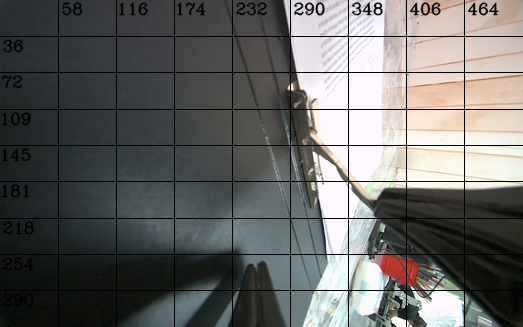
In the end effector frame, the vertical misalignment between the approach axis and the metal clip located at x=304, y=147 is 47 mm up.
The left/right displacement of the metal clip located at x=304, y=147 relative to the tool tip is 31 mm to the right.
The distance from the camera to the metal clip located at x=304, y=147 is 114 mm.
